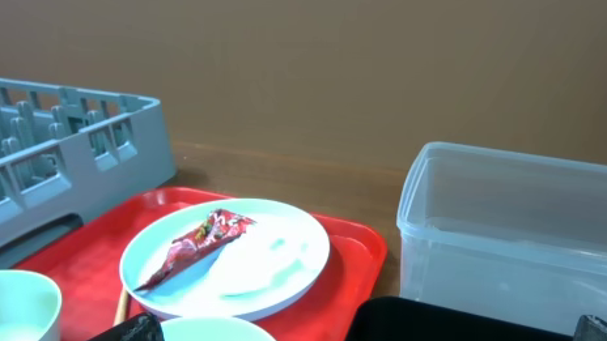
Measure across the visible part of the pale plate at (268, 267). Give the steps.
True size ≈ 17.9 cm
Edge pixels: (122, 259), (326, 259)
Size in pixels = 326 - 122 = 204 px
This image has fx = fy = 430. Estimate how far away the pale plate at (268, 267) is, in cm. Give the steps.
Depth = focal length * true size / size in pixels = 430 * 17.9 / 204 = 37.7 cm
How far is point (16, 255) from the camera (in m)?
0.373
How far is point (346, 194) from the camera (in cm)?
55.1
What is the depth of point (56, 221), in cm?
40.8
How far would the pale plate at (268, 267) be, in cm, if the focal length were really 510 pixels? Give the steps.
Depth = focal length * true size / size in pixels = 510 * 17.9 / 204 = 44.8 cm
